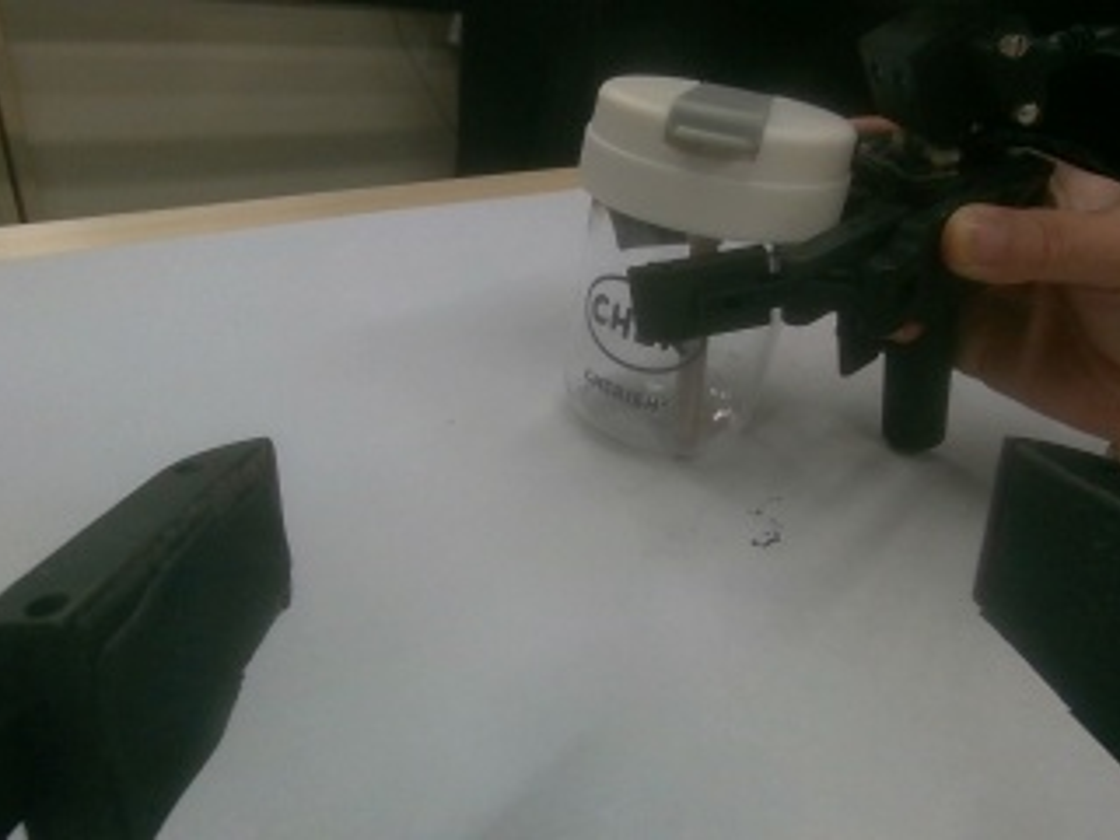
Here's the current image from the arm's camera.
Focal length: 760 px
width across the lid	4.5 centimetres
the lid size along longest axis	8.0 centimetres
the lid camera depth	21.1 centimetres
